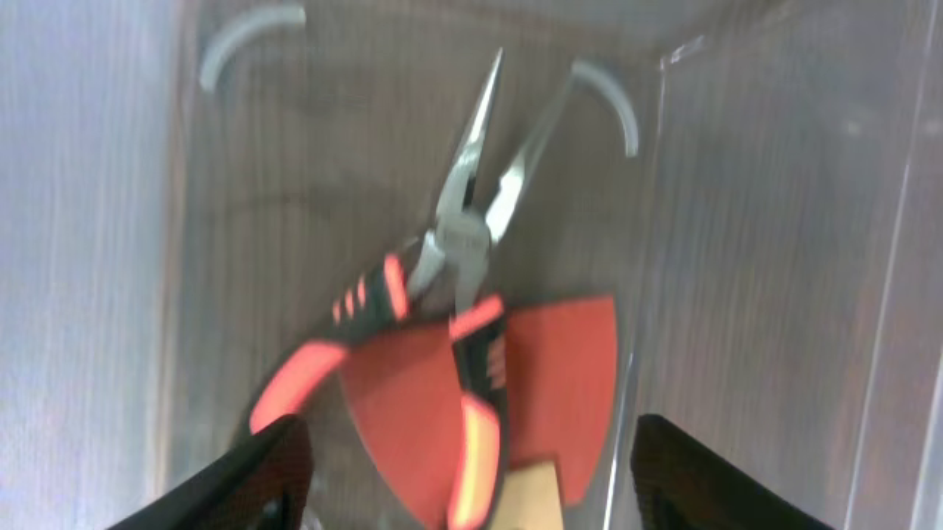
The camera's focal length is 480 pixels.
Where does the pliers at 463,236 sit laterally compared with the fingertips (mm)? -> 2 millimetres to the left
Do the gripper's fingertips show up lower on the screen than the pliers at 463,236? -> yes
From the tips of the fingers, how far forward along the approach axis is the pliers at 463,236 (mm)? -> 86 millimetres
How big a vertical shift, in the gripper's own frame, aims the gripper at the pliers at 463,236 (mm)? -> 9 millimetres up
